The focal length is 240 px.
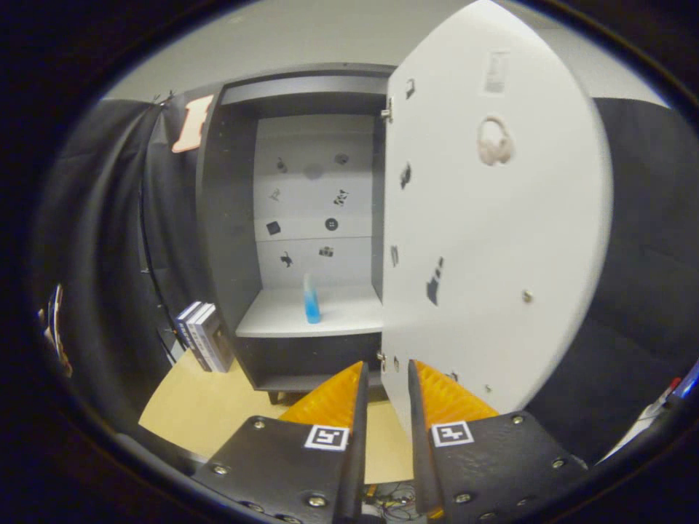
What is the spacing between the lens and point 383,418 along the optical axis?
499 mm

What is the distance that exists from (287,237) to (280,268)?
0.361ft

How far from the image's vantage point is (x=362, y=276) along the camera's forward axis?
758 mm

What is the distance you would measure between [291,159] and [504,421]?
2.482 feet

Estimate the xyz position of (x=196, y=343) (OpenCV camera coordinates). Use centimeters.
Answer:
(-52.6, 29.3, 63.3)

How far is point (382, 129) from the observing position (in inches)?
21.70

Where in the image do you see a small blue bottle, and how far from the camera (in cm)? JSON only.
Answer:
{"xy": [312, 302], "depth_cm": 53.4}

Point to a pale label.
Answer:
[496, 71]

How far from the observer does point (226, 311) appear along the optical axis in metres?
0.442

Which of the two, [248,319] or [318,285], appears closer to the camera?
[248,319]

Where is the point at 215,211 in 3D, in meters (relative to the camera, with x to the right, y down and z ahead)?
(-0.268, -0.115, 0.411)

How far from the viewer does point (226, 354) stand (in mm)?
707

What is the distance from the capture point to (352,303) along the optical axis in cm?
59.6

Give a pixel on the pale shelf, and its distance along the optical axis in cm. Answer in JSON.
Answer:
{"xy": [280, 316], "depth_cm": 52.9}

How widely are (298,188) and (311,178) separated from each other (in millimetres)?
50

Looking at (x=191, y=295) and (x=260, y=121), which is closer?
(x=260, y=121)

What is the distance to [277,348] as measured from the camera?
66.9 centimetres

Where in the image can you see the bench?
[207, 408]

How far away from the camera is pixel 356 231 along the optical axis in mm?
722

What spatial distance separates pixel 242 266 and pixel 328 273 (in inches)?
10.71
